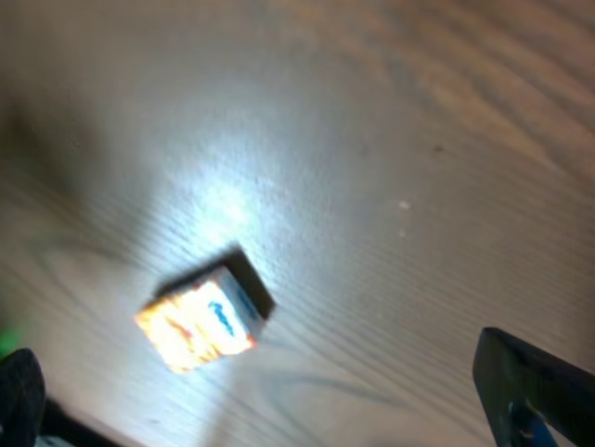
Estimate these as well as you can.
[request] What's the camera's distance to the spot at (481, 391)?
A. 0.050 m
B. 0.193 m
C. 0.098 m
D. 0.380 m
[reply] C
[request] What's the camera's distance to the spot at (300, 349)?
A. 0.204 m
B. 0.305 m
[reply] B
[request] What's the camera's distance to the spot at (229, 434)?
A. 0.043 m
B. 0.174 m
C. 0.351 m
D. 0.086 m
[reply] C
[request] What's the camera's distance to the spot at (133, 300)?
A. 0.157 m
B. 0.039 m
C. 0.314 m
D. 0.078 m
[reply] C
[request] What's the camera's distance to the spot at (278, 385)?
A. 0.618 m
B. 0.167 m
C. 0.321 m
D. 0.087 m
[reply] C
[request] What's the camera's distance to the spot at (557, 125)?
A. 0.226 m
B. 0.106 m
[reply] A
